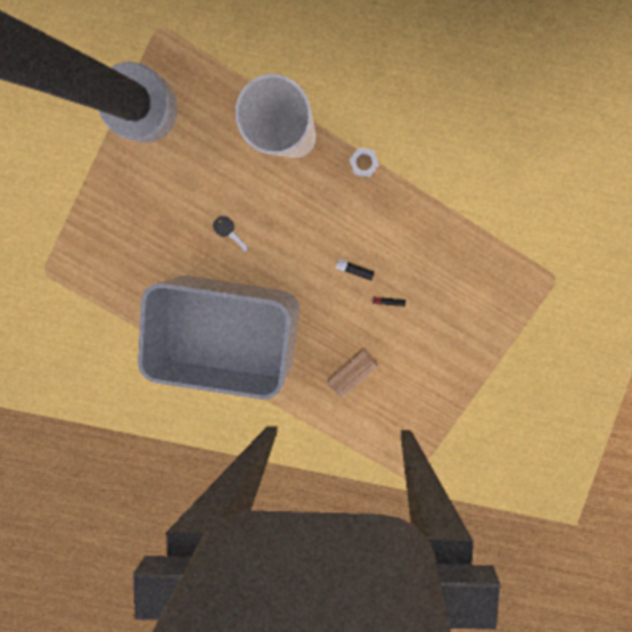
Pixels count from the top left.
From where the picture was taken, the bin at (x=217, y=336) is about 20 in away.
The cup at (x=276, y=117) lies at a distance from the nut at (x=363, y=153) of about 4 in.
Measured in 3D, the distance from the battery at (x=355, y=269) to the bin at (x=217, y=336) is 8 in.
The distance separating the key at (x=228, y=230) and the block at (x=352, y=373) is roughly 10 in.
The depth of the battery at (x=355, y=269) is 17 in.
From the lens, the cup at (x=276, y=117) is about 16 in away.
Judging by eye, the nut at (x=363, y=153) is 15 in from the camera.
